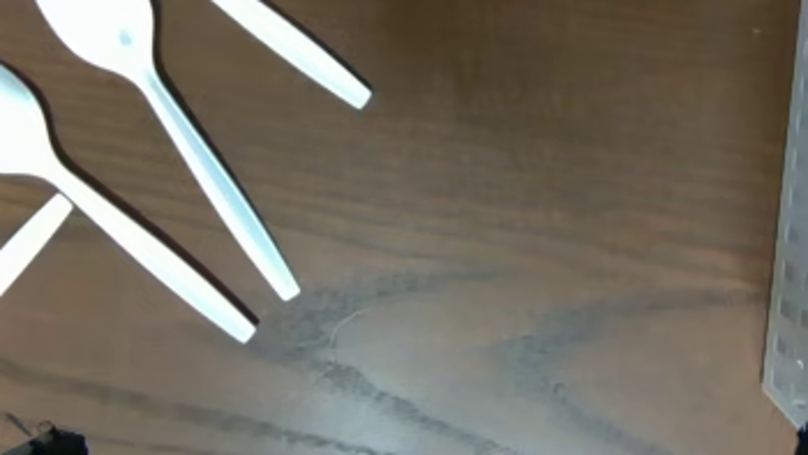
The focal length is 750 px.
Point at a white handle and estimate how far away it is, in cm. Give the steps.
Position in the image: (135, 239)
Opposite edges: (55, 174), (251, 336)
Apparent size = √((251 - 55)² + (336 - 174)²) = 254 px
True size ≈ 9.9 cm
Depth = focal length · true size / apparent size = 750 · 9.9 / 254 = 29.2 cm
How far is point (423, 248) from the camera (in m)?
0.289
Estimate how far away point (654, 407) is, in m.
0.290
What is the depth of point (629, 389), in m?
0.290
